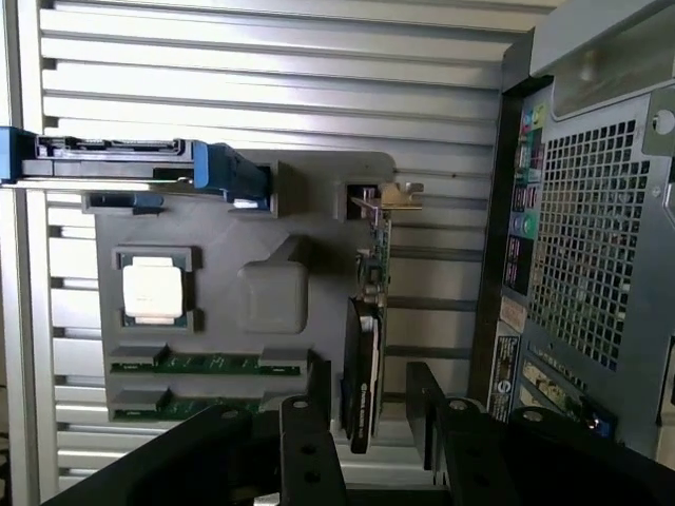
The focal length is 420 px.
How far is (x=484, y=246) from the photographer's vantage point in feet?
0.985

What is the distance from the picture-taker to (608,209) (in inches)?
7.50

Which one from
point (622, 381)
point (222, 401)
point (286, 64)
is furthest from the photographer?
point (222, 401)

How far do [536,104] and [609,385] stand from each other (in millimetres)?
176

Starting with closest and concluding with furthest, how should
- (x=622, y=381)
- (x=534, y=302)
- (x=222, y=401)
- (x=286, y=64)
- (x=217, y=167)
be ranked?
(x=217, y=167), (x=622, y=381), (x=534, y=302), (x=286, y=64), (x=222, y=401)

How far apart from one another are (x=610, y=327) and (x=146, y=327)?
287 mm

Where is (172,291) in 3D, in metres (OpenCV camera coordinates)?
(-0.118, 0.024, 0.297)

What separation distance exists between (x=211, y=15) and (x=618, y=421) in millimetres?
340

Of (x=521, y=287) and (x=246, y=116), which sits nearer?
(x=521, y=287)

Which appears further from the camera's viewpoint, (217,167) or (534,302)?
(534,302)

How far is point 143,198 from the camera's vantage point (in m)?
0.292

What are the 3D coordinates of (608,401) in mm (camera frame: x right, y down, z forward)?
(121, 64, 183)

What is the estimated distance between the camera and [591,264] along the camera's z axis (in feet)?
0.658

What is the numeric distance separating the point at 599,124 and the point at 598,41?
37 mm

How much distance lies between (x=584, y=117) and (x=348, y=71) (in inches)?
6.28

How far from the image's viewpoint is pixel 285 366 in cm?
29.8

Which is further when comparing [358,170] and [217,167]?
[358,170]

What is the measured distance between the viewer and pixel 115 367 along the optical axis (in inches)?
11.65

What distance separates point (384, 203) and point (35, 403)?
34.1cm

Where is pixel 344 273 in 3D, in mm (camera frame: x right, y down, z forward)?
(6, 12, 310)

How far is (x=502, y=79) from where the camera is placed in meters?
0.295

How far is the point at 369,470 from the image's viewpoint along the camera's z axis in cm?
34.3

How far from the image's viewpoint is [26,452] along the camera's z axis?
1.106ft
